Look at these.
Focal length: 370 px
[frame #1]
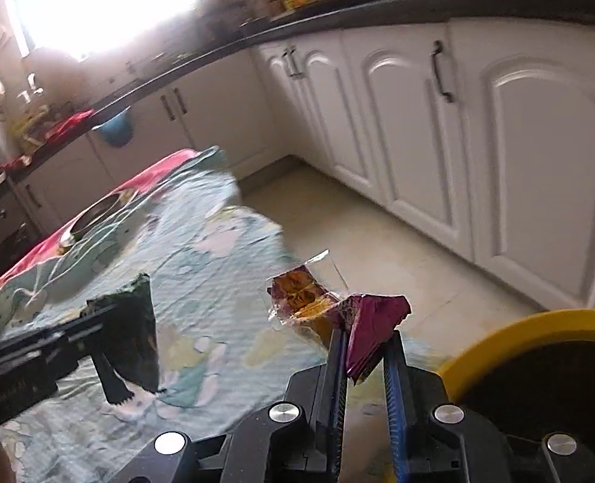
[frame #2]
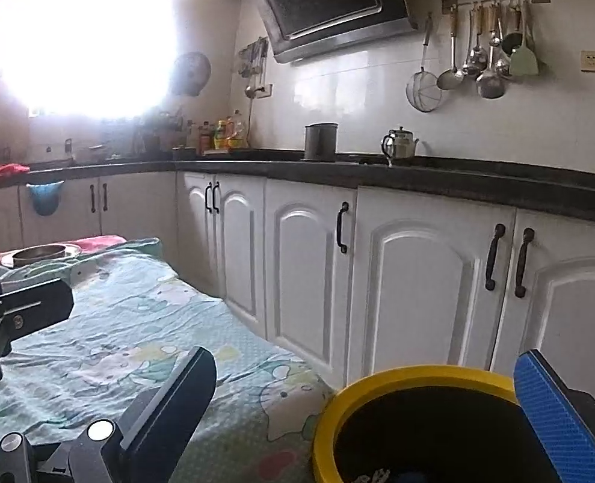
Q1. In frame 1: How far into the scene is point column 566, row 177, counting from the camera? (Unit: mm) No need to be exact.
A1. 471

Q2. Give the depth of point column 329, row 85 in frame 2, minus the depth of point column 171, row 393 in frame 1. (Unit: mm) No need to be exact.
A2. 1426

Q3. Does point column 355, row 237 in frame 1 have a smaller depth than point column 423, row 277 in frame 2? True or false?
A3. false

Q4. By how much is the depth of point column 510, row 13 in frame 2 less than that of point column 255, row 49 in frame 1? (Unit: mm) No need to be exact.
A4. 574

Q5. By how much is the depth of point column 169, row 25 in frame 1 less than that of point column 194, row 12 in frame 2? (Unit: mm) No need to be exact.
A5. 369

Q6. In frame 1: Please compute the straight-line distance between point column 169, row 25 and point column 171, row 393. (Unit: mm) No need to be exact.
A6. 2151

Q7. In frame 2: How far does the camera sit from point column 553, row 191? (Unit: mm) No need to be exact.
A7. 495

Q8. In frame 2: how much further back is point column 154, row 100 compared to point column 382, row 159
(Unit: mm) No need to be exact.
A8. 775

